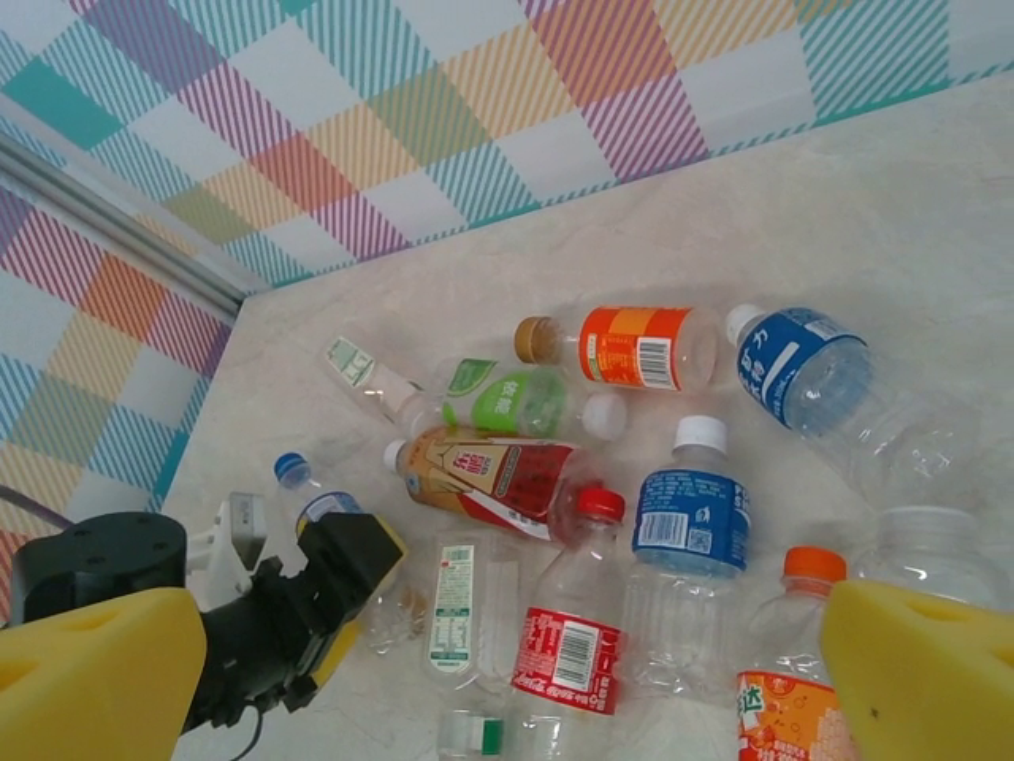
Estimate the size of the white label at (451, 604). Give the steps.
True size ≈ 7.7 cm
Edge pixels: (450, 673), (453, 546)
Apparent size = √((453 - 450)² + (673 - 546)²) = 127 px
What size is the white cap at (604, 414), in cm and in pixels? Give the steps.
True size ≈ 3.3 cm
Edge pixels: (604, 392), (604, 439)
Apparent size = 439 - 392 = 47 px
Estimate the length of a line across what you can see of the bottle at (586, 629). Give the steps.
True size ≈ 5.5 cm
Edge pixels: (527, 618), (620, 636)
Apparent size = √((620 - 527)² + (636 - 618)²) = 95 px
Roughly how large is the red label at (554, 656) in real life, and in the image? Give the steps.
True size ≈ 5.4 cm
Edge pixels: (520, 648), (612, 671)
Apparent size = √((612 - 520)² + (671 - 648)²) = 95 px
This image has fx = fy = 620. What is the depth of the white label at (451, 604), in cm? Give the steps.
Distance = focal length · true size / apparent size = 620 · 7.7 / 127 = 37.6 cm
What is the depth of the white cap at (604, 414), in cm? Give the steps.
Distance = focal length · true size / apparent size = 620 · 3.3 / 47 = 43.5 cm
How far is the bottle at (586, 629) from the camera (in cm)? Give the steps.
Distance = focal length · true size / apparent size = 620 · 5.5 / 95 = 35.9 cm
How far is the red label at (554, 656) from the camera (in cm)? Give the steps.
Distance = focal length · true size / apparent size = 620 · 5.4 / 95 = 35.2 cm
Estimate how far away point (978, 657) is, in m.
0.07
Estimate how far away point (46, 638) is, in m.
0.07
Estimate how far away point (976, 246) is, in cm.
38.4
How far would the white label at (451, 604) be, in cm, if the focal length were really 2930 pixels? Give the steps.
Distance = focal length · true size / apparent size = 2930 · 7.7 / 127 = 177.6 cm
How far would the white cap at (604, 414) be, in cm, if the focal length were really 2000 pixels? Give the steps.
Distance = focal length · true size / apparent size = 2000 · 3.3 / 47 = 140.4 cm
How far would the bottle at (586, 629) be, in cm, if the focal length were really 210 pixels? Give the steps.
Distance = focal length · true size / apparent size = 210 · 5.5 / 95 = 12.2 cm
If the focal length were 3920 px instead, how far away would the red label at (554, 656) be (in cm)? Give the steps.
Distance = focal length · true size / apparent size = 3920 · 5.4 / 95 = 222.8 cm
